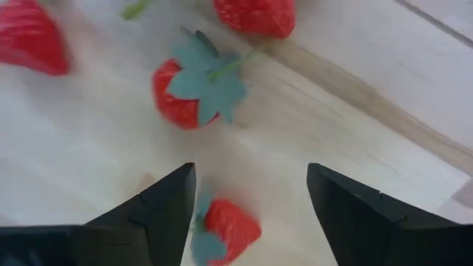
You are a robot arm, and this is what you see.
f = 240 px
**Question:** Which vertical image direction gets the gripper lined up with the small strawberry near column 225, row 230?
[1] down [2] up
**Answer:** 1

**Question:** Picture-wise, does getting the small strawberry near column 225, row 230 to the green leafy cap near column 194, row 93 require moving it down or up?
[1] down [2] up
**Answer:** 2

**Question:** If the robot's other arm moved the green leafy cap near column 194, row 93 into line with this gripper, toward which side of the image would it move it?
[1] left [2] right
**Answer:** 2

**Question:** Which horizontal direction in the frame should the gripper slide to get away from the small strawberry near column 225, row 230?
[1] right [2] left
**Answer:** 1

